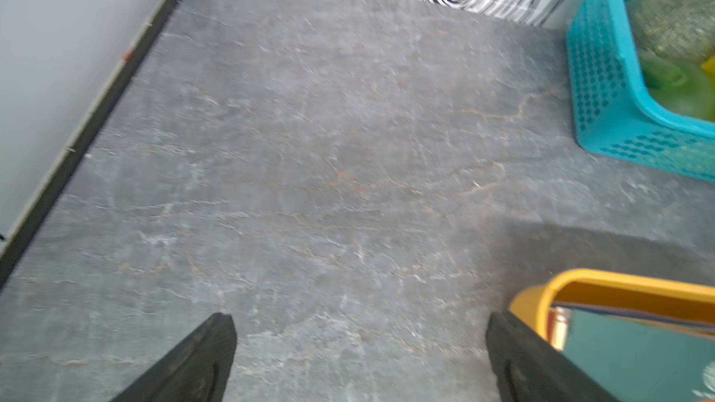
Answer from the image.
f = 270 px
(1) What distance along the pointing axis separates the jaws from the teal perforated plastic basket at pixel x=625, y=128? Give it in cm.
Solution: 19.3
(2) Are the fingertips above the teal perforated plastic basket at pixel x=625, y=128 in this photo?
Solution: no
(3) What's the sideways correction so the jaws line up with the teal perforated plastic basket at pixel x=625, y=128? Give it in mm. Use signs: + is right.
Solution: +263
